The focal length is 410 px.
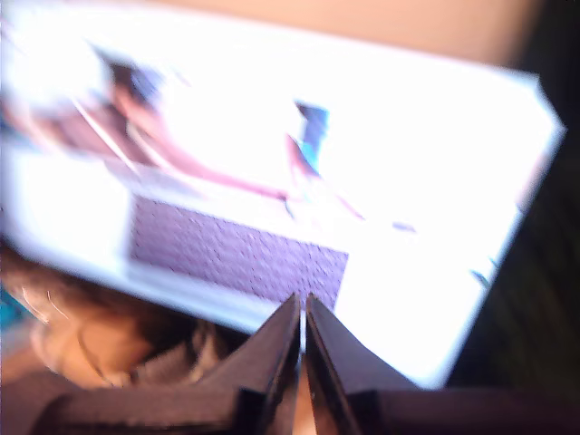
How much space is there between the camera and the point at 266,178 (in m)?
0.374

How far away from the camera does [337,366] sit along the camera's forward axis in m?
0.086

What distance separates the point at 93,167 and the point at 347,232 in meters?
0.267

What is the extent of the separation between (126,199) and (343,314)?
254 millimetres

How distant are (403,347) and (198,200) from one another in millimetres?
250

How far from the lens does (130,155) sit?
0.404m

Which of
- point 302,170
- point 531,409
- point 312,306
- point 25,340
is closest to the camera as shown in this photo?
point 531,409

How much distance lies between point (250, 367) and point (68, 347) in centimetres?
52.0

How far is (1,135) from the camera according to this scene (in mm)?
435

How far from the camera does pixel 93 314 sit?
550mm

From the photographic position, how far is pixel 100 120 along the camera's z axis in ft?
1.305

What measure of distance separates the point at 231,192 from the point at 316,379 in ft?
0.988

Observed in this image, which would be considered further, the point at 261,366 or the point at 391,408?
the point at 261,366

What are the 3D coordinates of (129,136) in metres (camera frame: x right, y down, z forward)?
(-0.161, -0.080, 0.396)

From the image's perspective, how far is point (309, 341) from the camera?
0.363 ft

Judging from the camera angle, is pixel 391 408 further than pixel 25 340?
No

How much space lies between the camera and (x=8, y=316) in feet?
1.760

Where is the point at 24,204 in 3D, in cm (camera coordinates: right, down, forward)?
(-31.0, -1.8, 47.0)

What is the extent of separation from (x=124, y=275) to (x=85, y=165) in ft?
0.419

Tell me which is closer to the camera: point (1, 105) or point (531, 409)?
point (531, 409)

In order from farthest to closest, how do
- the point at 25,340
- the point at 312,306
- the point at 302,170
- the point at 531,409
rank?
the point at 25,340 > the point at 302,170 > the point at 312,306 > the point at 531,409

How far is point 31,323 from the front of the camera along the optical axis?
21.39 inches

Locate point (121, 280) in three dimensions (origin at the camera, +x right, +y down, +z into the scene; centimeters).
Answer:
(-19.7, 6.9, 46.6)
